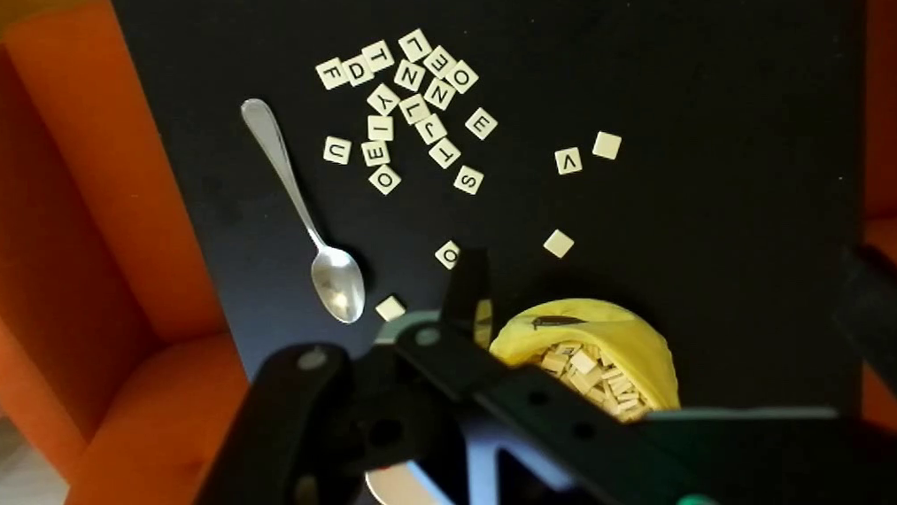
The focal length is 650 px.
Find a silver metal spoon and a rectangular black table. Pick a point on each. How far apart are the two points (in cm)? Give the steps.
Silver metal spoon: pixel (332, 267), depth ≈ 54.3 cm
Rectangular black table: pixel (728, 70), depth ≈ 49.5 cm
Difference across the image ≈ 35.3 cm
Depth difference = 54.3 - 49.5 = 4.8 cm
Straight-line distance = sqrt(difference across the image^2 + depth difference^2) = sqrt(35.3^2 + 4.8^2) = 35.6 cm
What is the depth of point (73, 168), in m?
1.02
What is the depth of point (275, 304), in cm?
56.4
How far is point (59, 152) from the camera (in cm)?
101.0
